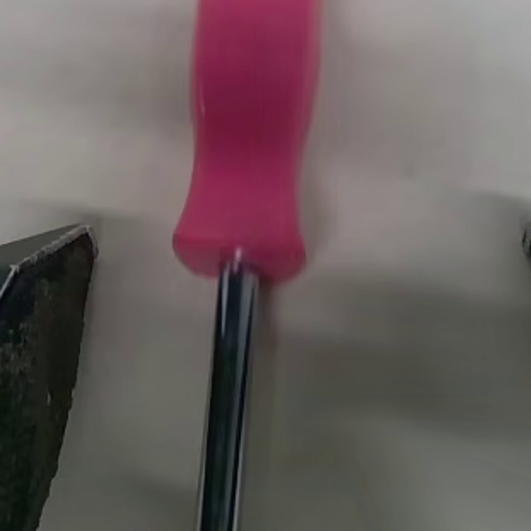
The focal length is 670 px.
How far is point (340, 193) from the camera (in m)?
0.107
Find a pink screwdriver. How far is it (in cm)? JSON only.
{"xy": [255, 52], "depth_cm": 10.1}
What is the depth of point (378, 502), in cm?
8.6
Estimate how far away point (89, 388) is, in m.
0.091
